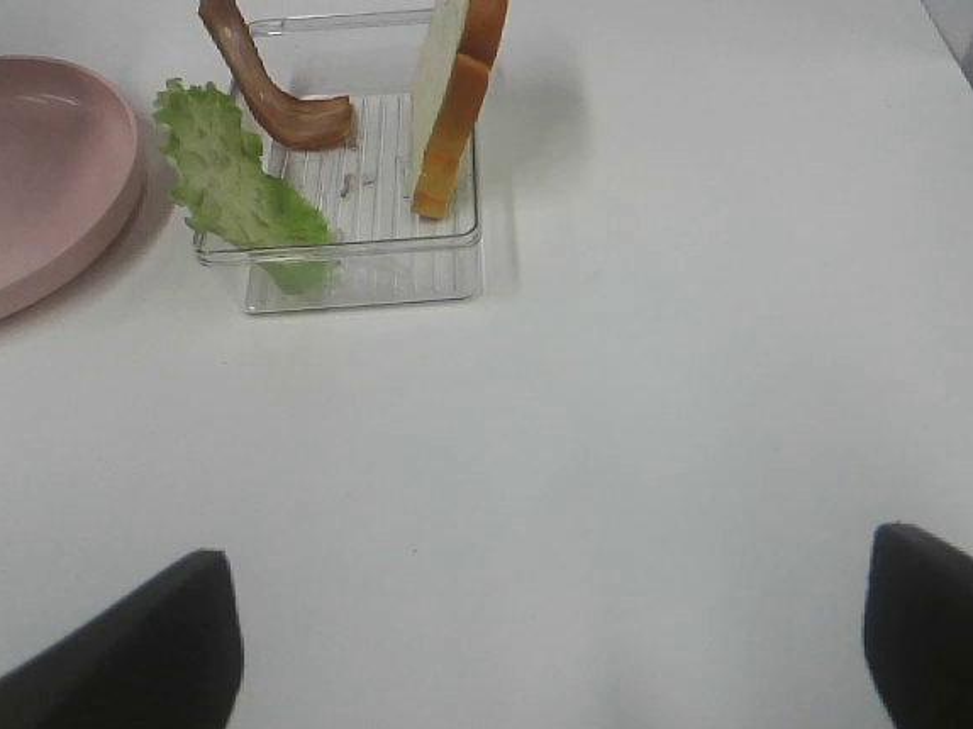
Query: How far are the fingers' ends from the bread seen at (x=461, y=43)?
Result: It measures 31.4 cm.
